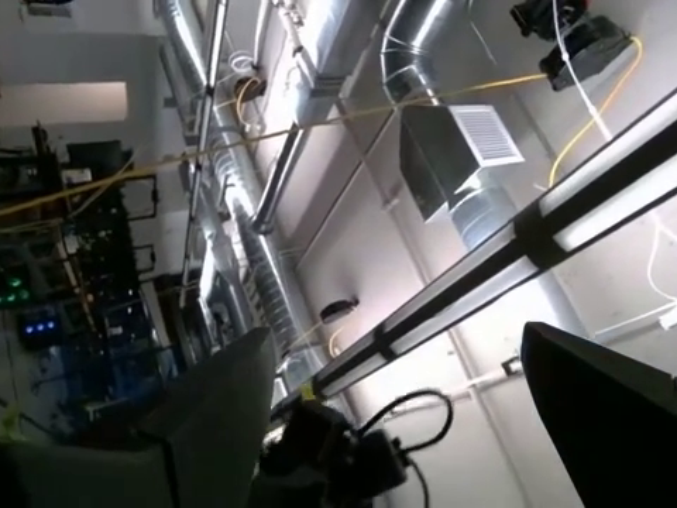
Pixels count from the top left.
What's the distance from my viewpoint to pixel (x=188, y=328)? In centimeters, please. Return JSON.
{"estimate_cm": 442.4}
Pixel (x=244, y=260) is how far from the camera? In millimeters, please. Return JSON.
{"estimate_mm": 4264}
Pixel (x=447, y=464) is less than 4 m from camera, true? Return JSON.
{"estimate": true}
